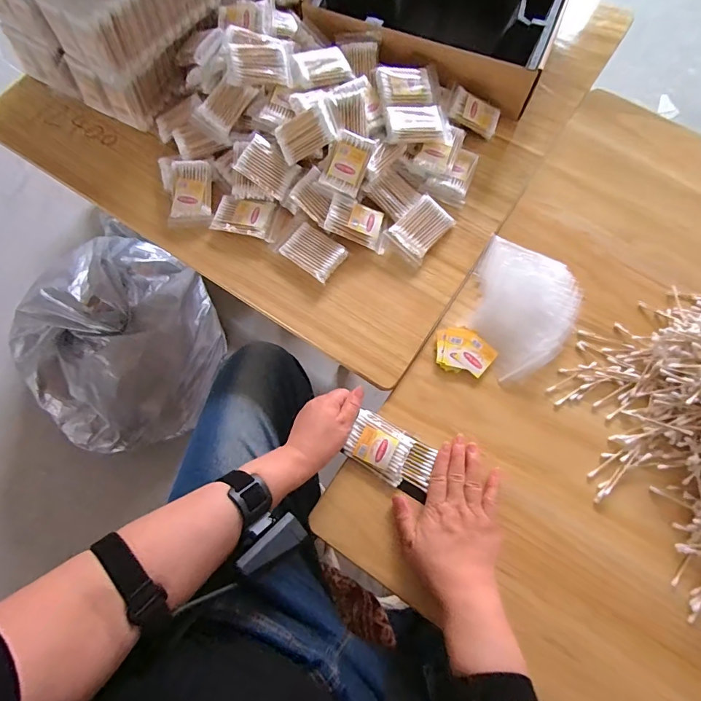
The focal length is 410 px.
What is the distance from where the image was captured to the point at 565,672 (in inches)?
17.58

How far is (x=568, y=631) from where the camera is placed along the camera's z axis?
454 mm

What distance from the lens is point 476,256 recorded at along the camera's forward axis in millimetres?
573

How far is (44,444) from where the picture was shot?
3.532 feet

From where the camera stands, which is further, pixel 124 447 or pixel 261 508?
pixel 124 447

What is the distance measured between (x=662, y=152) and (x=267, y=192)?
58.7 cm

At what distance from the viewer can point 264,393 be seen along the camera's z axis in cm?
57.8

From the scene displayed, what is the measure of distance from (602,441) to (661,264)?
0.262m

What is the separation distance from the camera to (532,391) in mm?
520

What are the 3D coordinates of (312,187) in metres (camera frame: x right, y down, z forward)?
(-0.052, -0.222, 0.564)

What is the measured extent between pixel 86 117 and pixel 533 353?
761mm

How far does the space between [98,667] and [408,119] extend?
63.5 centimetres

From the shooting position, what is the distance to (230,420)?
0.534m

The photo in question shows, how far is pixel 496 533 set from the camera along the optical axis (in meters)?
0.444

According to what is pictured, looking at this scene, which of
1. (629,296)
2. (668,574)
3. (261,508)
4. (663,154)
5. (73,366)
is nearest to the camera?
(261,508)

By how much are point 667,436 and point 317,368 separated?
2.442 ft

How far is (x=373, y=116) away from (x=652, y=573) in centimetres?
66.3

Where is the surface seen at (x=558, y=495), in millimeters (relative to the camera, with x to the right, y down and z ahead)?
(247, 173, 490)

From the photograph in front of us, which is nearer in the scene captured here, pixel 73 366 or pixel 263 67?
pixel 263 67

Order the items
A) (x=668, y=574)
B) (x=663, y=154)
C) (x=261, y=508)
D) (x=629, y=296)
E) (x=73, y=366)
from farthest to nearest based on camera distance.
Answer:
(x=73, y=366) → (x=663, y=154) → (x=629, y=296) → (x=668, y=574) → (x=261, y=508)

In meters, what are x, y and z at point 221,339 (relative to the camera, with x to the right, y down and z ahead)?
(-0.326, -0.029, 1.046)

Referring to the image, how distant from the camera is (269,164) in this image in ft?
1.850

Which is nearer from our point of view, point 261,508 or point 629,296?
point 261,508
